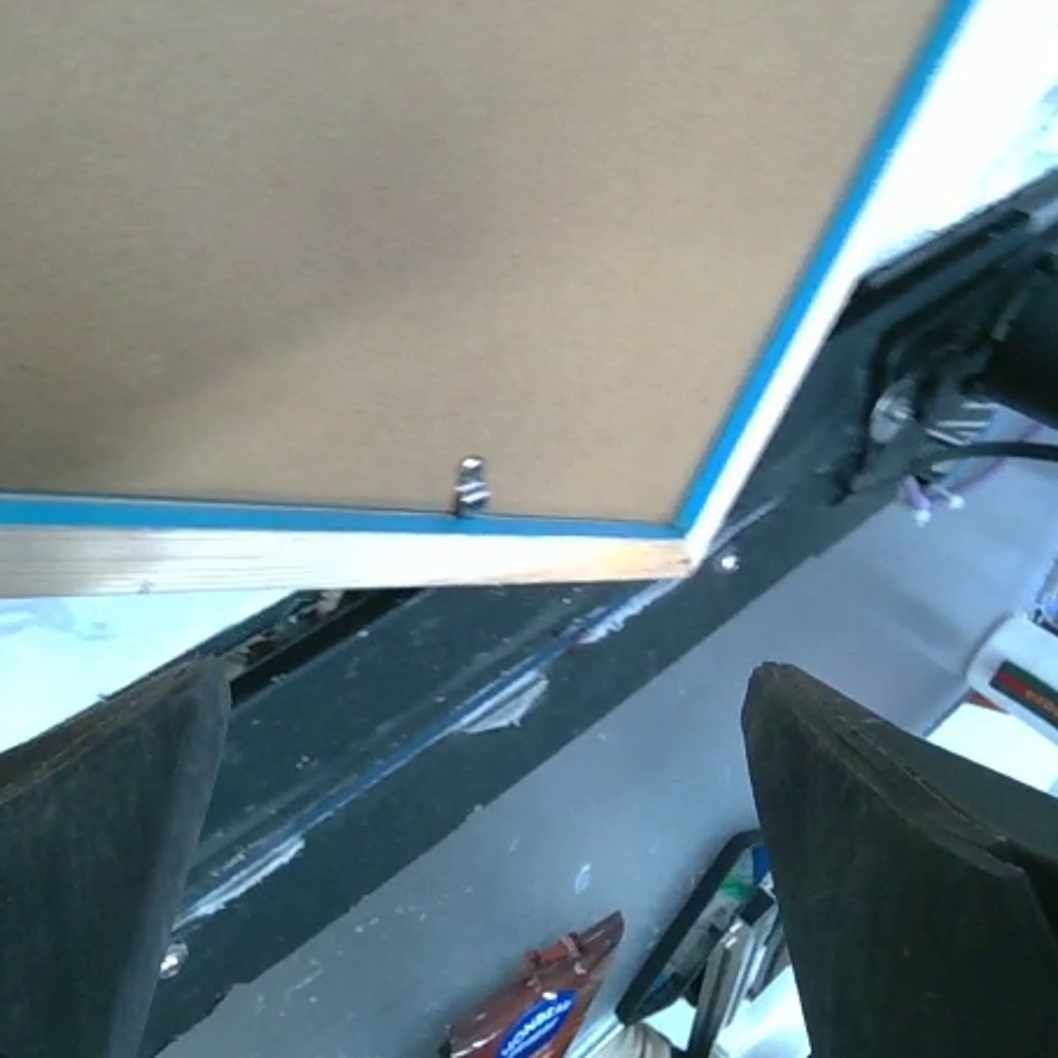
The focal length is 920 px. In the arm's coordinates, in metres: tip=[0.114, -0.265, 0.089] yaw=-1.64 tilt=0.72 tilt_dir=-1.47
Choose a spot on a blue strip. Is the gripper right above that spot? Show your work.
Blue strip: pixel (751, 397)
Going straight down, the gripper lands at: (275, 485)
Error right in the picture ≈ 0.157 m
Error up in the picture ≈ -0.043 m (measured parallel to the ground, though from here the point appears above the landing spot)
Picture right, in the arm's axes = (cos(yaw), sin(yaw)) = (cos(-1.64), sin(-1.64)) = (-0.069, -0.998)
Picture up, in the arm's axes = (-sin(yaw), cos(yaw)) = (0.998, -0.069)
Move = error right × picture right + error up × picture up = 0.157 × (-0.069, -0.998) + (-0.043) × (0.998, -0.069) = (-0.054, -0.154) m
Goal = tip + move = (0.114, -0.265) + (-0.054, -0.154) = (0.060, -0.419) m
Length of the move = √((-0.054)² + (-0.154)²) = 0.163 m
Lined up (within 0.02 m)? 0.163 ≥ 0.02, so no
